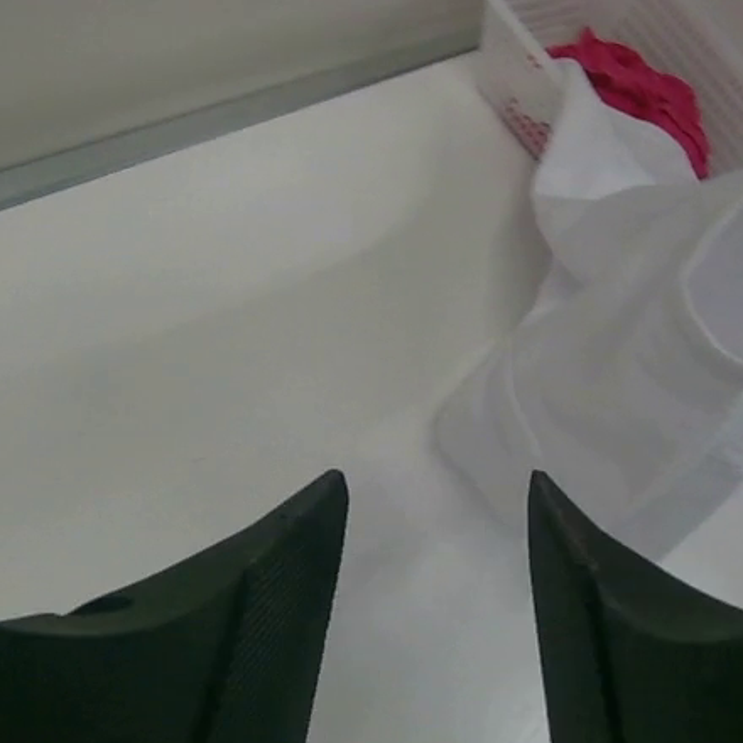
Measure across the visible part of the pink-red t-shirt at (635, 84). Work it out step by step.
Physical size: about 18.1 cm
Edge pixels: (578, 38), (708, 143)
Size in the image = sqrt((708 - 578)^2 + (143 - 38)^2) = 167 px
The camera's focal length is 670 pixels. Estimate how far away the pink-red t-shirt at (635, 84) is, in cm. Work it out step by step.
Distance = focal length * physical size / size in the image = 670 * 18.1 / 167 = 72.6 cm
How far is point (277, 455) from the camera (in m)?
0.442
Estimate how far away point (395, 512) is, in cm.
45.8
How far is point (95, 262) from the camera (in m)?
0.446
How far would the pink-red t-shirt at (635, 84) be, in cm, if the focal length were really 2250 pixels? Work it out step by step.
Distance = focal length * physical size / size in the image = 2250 * 18.1 / 167 = 243.9 cm
